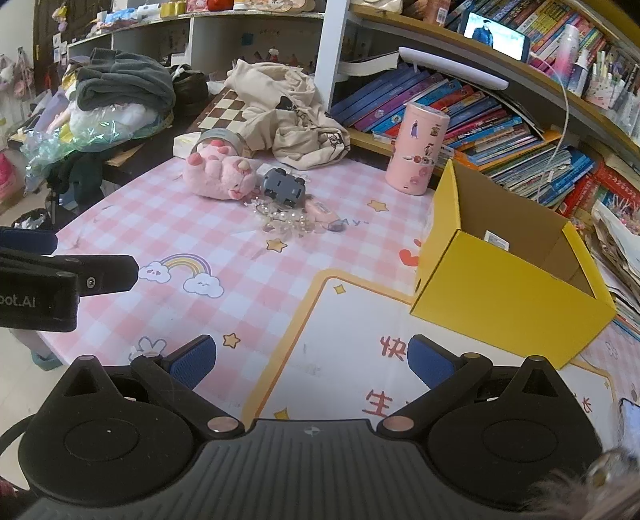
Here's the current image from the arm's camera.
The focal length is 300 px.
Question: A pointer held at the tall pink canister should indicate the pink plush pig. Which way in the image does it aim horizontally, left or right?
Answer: left

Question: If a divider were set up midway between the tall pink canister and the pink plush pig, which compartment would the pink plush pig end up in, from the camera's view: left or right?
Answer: left

